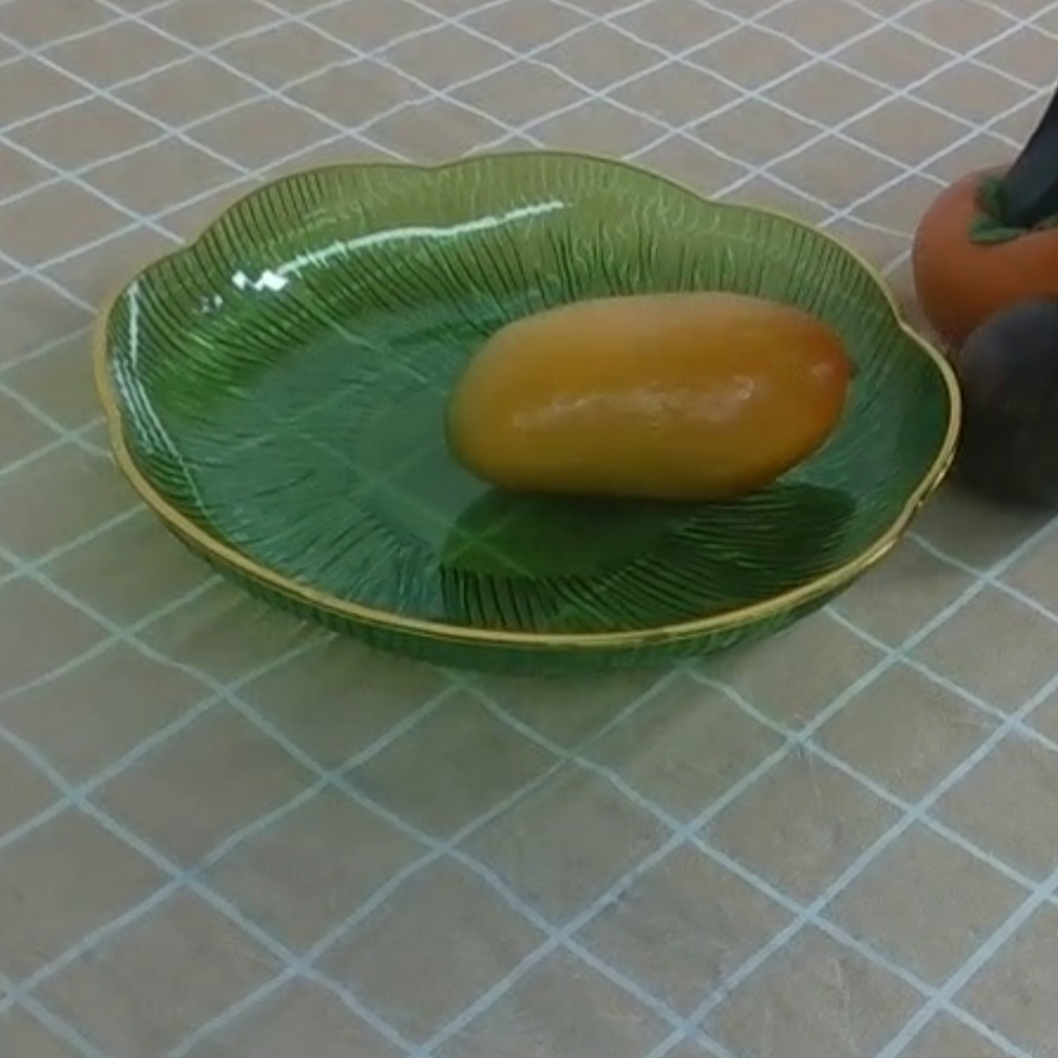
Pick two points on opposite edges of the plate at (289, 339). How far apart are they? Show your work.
True span: about 24.5 cm
Edge pixels: (114, 444), (951, 379)
Span in pixels = sqrt((951 - 114)^2 + (444 - 379)^2) = 840 px
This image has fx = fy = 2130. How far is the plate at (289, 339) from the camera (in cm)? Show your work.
Distance = focal length * true span / span in pixels = 2130 * 24.5 / 840 = 62.1 cm
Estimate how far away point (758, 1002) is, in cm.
51.7
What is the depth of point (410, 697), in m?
0.58
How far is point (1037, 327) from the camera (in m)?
0.64
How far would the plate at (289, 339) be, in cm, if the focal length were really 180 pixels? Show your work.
Distance = focal length * true span / span in pixels = 180 * 24.5 / 840 = 5.2 cm
